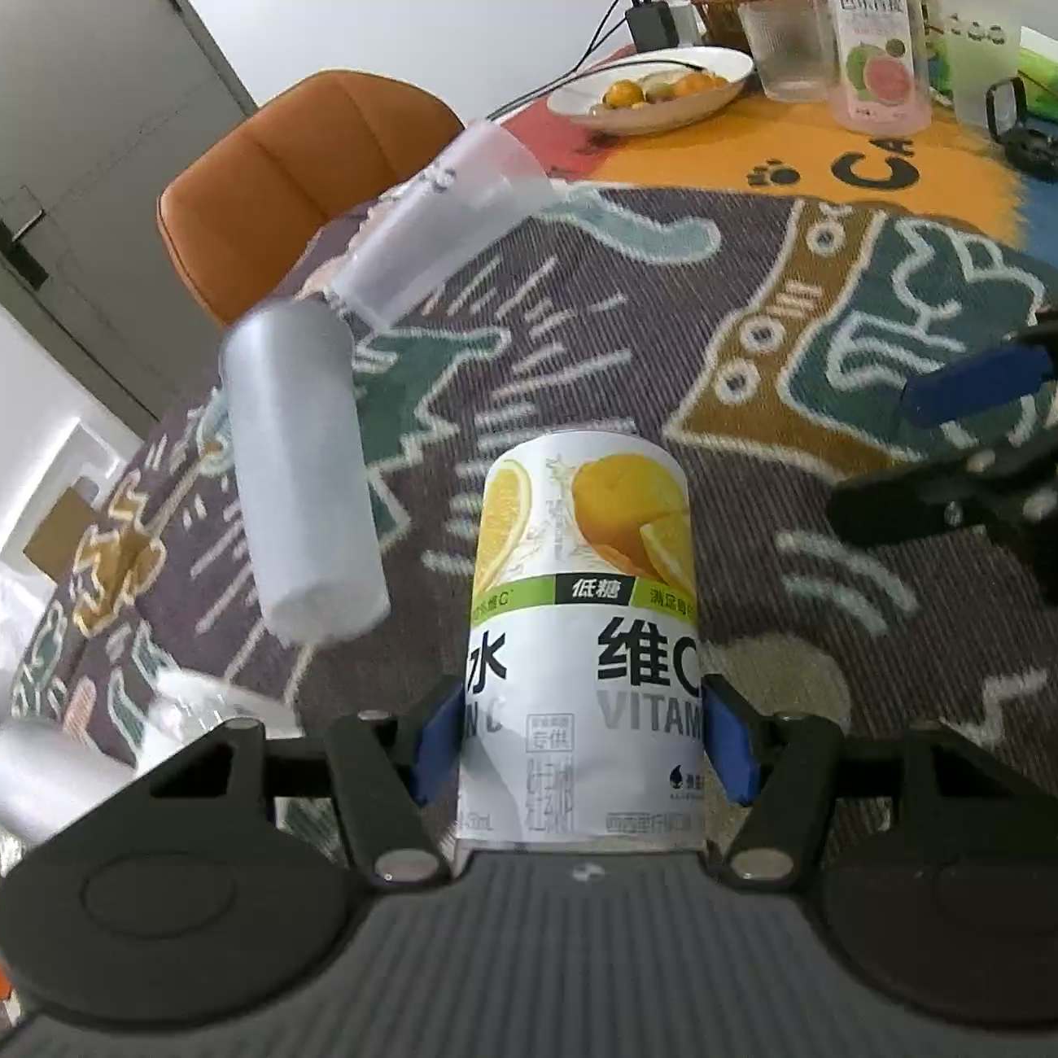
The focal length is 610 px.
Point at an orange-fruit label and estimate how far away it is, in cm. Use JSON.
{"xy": [583, 618], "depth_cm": 12.6}
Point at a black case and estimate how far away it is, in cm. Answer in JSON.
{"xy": [1023, 131], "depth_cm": 28.8}
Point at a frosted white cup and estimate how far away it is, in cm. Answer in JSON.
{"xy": [298, 464], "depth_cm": 24.4}
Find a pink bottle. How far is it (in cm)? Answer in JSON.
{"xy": [880, 64], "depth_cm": 29.6}
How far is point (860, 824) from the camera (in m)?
0.157
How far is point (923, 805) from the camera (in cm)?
6.5
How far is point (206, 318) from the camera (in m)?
1.340
